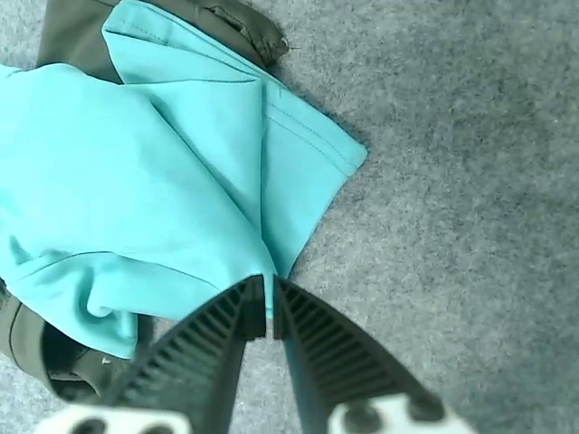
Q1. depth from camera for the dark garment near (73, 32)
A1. Approx. 20.3 cm

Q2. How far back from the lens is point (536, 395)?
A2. Approx. 25.7 cm

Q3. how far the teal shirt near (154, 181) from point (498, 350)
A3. Approx. 22.0 cm

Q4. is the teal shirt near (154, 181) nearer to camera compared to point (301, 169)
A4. Yes

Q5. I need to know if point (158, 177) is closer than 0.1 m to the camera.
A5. No

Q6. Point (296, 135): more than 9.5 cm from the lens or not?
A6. Yes

